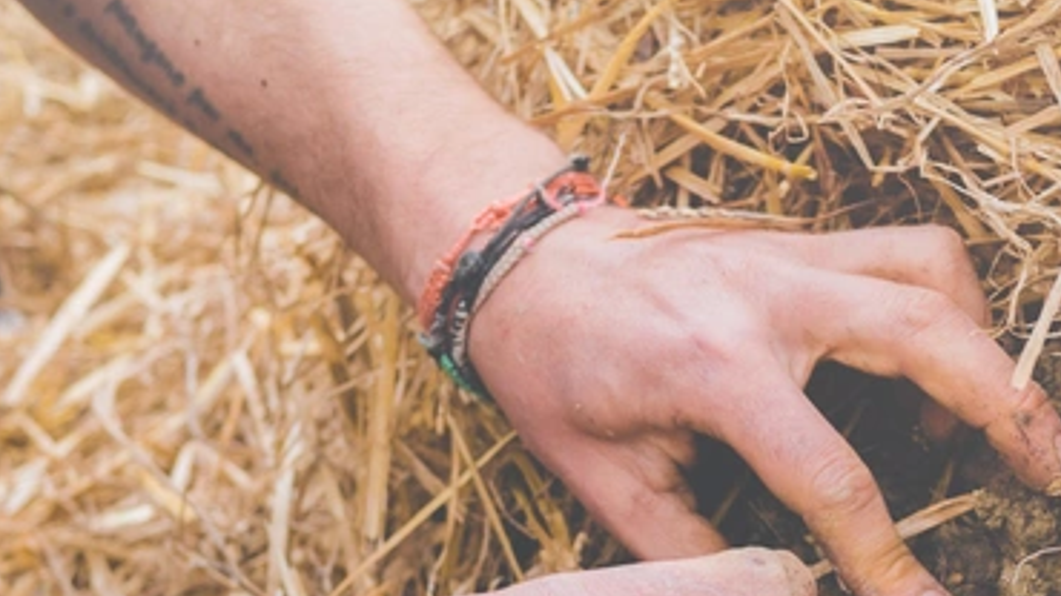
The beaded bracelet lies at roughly 21.2 inches from the camera.
